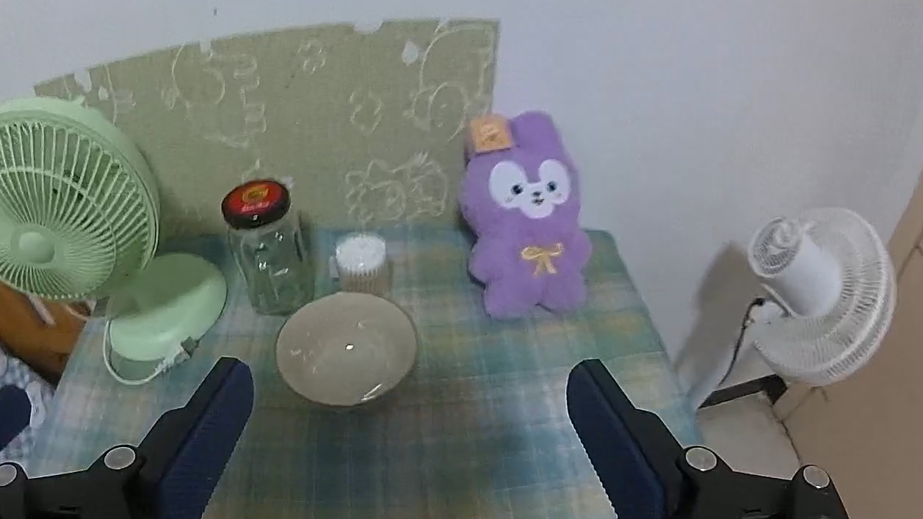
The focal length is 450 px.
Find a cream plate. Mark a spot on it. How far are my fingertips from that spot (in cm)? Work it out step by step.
Where the fingertips would meet: pixel (412, 367), depth ≈ 12.9 cm
Cream plate: pixel (344, 347), depth ≈ 42.2 cm
Ahead = object depth − fingertip depth = 42.2 − 12.9 = 29.3 cm
Right of the fingertips ≈ -6.2 cm
Down from the fingertips ≈ 6.4 cm
Straight-line distance = √(ahead² + right² + down²) = √(29.3² + (-6.2)² + 6.4²) = 30.6 cm
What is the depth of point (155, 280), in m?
0.500
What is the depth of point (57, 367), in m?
0.754
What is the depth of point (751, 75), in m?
0.452
